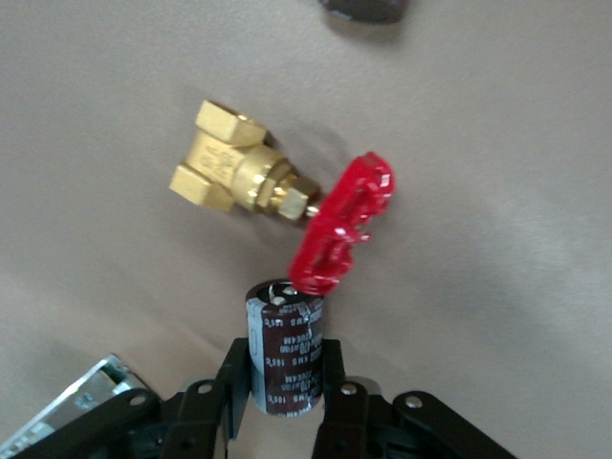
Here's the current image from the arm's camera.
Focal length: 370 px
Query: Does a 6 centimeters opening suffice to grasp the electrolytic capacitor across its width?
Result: Yes
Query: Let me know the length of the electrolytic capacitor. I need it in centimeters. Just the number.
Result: 5.3
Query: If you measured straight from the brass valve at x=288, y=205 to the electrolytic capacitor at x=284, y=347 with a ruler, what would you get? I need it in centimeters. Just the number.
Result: 5.3
